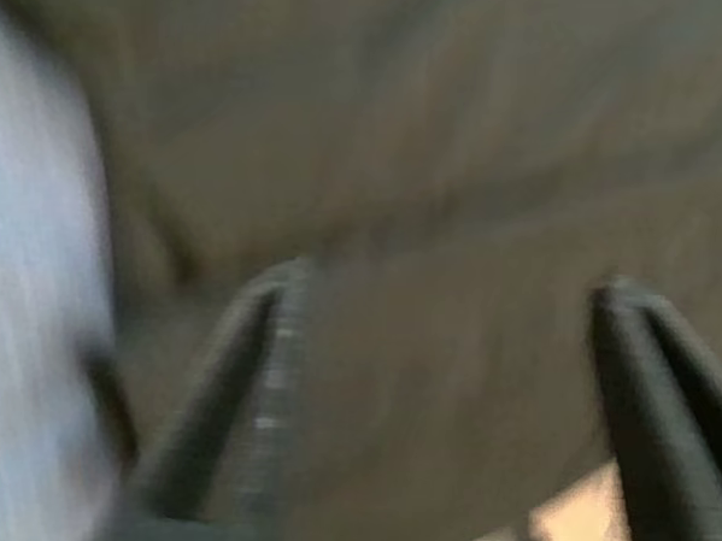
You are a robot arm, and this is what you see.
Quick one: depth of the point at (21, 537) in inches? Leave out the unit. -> 8.5
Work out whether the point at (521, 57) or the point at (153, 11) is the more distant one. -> point at (521, 57)
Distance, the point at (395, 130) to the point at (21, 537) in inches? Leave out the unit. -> 7.0
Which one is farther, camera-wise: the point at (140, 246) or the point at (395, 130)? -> point at (395, 130)
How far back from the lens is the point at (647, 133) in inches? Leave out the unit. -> 14.6
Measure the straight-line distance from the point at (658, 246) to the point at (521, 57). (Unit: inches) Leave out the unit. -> 4.6
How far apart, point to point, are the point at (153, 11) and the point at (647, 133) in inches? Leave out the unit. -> 9.4
